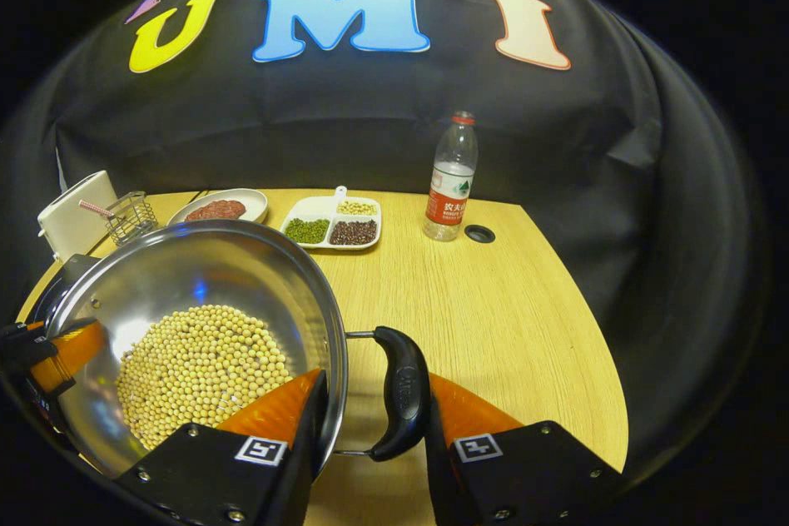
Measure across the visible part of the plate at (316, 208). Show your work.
True size ≈ 16.6 cm
Edges: (285, 218), (381, 218)
Size in the image = 381 - 285 = 96 px
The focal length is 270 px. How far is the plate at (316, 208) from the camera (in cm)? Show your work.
Distance from the camera = focal length * true size / size in the image = 270 * 16.6 / 96 = 46.7 cm
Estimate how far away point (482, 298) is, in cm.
31.4
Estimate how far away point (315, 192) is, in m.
0.543
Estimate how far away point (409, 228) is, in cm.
44.1
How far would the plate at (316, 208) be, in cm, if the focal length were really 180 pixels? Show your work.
Distance from the camera = focal length * true size / size in the image = 180 * 16.6 / 96 = 31.1 cm
